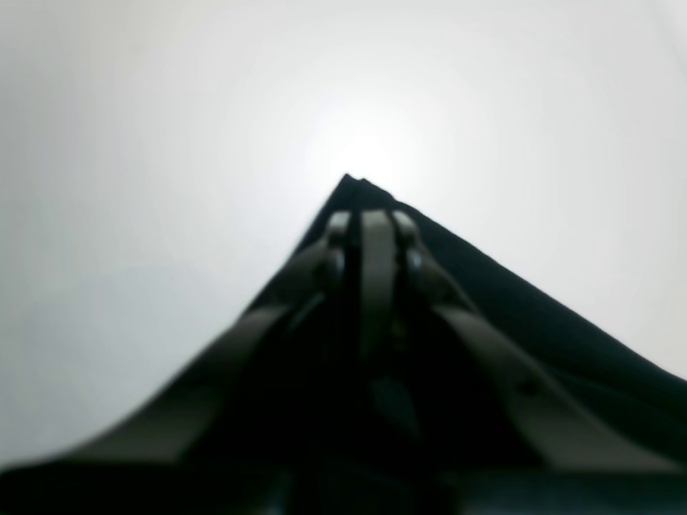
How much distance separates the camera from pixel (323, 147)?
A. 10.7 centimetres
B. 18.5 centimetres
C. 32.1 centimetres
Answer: B
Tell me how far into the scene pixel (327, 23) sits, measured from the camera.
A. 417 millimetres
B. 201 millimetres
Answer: B
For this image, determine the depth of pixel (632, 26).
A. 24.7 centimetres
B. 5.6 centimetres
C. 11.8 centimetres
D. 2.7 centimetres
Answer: A
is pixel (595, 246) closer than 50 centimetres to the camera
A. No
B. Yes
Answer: B
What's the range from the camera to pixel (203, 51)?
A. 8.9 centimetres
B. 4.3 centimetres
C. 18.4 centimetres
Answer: C
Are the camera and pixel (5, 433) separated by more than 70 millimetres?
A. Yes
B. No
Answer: A
